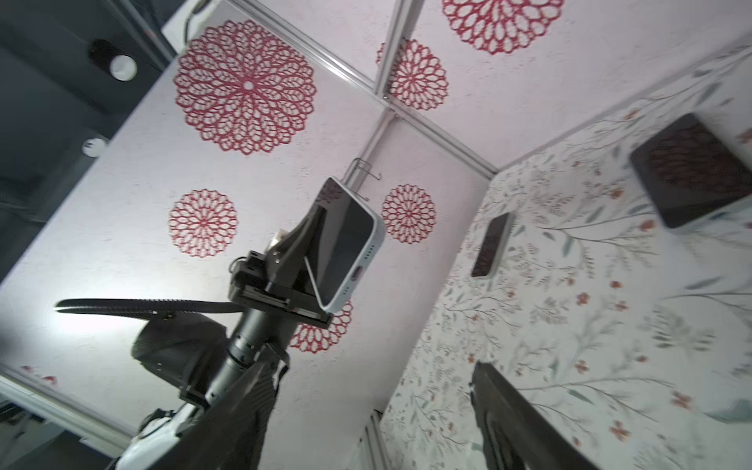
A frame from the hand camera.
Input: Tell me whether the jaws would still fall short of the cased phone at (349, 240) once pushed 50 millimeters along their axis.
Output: yes
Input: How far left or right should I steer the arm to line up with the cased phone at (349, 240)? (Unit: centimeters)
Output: 1.6 centimeters to the left
